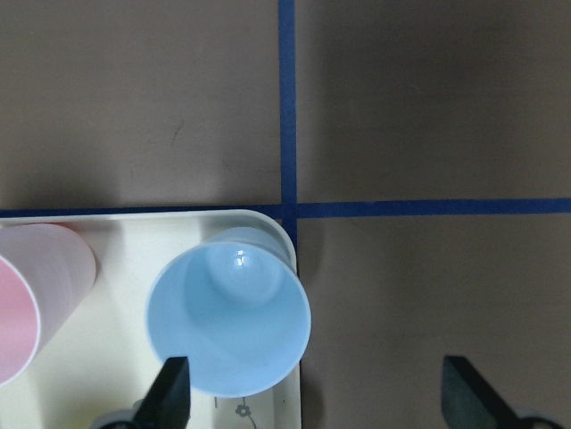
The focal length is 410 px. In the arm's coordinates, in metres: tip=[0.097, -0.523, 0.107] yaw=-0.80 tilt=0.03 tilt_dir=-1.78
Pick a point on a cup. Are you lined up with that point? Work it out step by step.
Cup: at (228, 306)
Going straight down, the gripper lands at: (313, 326)
Offset right in the picture ≈ -0.050 m
Offset up in the picture ≈ -0.014 m, after correcting for the viewing angle (in raw pixels, the point is above the landing spot)
Picture right, in the arm's axes = (cos(yaw), sin(yaw)) = (cos(-0.80), sin(-0.80)) = (0.697, -0.717)
Picture up, in the arm's axes = (-sin(yaw), cos(yaw)) = (0.717, 0.697)
Move = offset right × picture right + offset up × picture up = -0.050 × (0.697, -0.717) + (-0.014) × (0.717, 0.697) = (-0.045, 0.026) m
New position = tip + move = (0.097, -0.523) + (-0.045, 0.026) = (0.052, -0.497) m
Distance to move = √((-0.045)² + 0.026²) = 0.052 m
Lined up (within 0.02 m)? 0.052 ≥ 0.02, so no
